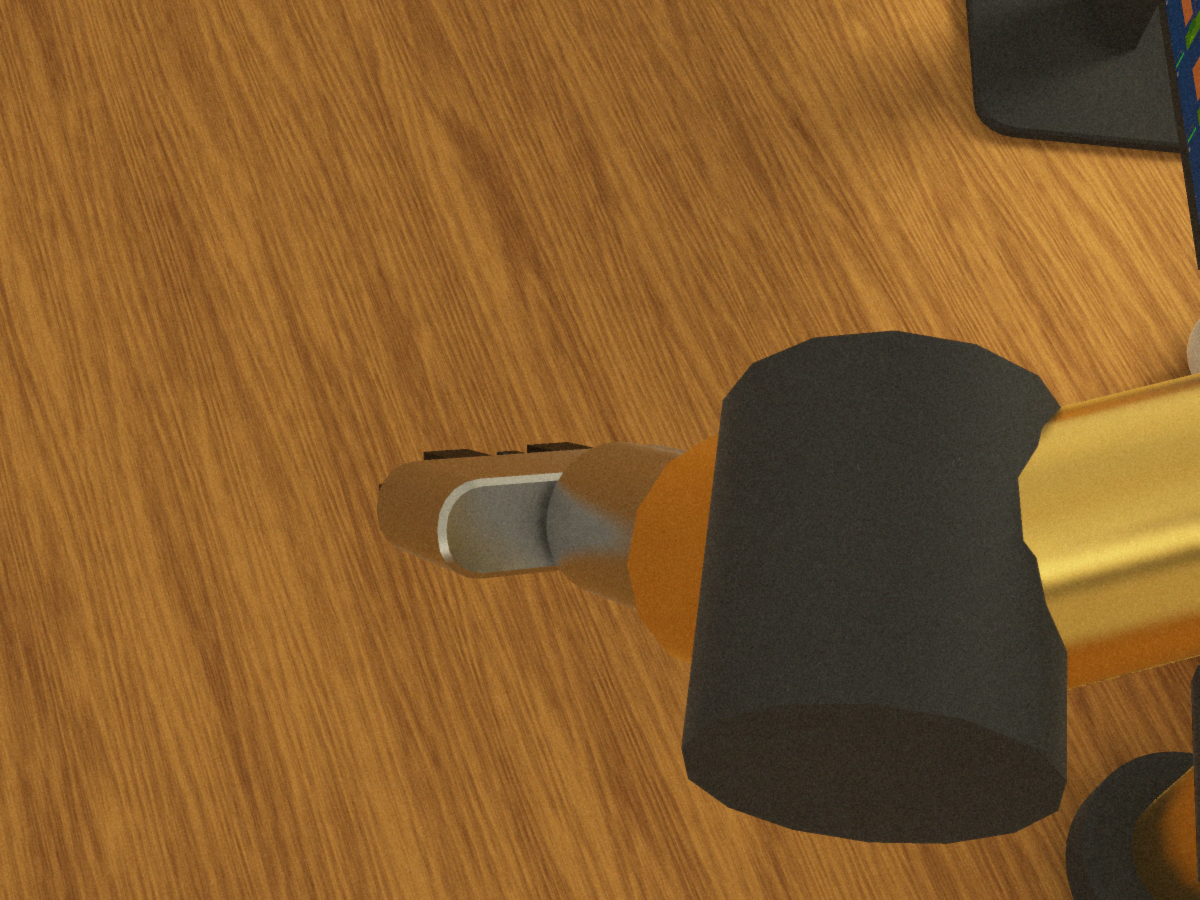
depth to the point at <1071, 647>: 16.4 inches
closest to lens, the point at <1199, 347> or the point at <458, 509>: The point at <458, 509>
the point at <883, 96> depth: 47.4 inches
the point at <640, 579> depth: 19.0 inches
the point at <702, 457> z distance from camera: 19.0 inches
